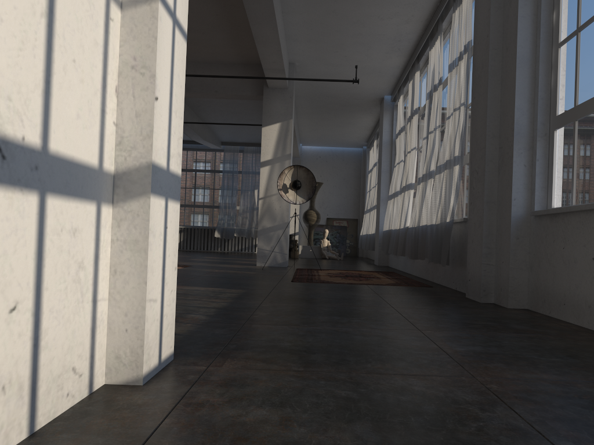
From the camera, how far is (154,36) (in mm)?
1848

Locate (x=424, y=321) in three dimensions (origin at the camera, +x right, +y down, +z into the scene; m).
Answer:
(0.74, 0.62, 3.61)

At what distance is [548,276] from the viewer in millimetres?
4189

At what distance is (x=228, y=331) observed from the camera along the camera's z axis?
2932 mm

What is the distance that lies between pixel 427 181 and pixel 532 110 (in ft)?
9.64

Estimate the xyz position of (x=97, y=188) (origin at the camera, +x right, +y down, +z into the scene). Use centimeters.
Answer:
(-74, -15, 171)

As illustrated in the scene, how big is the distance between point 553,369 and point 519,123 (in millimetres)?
2892

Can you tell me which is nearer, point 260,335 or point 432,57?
point 260,335

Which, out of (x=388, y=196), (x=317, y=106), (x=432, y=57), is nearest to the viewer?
(x=432, y=57)

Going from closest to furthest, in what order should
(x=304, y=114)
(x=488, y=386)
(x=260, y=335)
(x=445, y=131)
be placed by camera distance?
(x=488, y=386) < (x=260, y=335) < (x=445, y=131) < (x=304, y=114)

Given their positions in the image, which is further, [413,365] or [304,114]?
[304,114]

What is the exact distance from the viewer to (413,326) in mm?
3363

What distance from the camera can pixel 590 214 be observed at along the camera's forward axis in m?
3.59

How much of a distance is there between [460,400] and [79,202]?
1.42 meters

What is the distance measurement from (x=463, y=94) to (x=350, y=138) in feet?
36.4

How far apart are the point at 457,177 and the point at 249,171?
43.8 feet

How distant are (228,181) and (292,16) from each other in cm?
1126

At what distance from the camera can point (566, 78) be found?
425 centimetres

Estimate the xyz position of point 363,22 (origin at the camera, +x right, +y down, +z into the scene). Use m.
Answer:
(0.70, -3.30, 8.01)

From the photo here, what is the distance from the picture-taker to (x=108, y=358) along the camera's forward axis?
1832 millimetres

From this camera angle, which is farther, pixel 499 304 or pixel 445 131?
pixel 445 131

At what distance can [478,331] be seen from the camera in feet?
10.7

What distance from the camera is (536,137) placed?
4523 mm
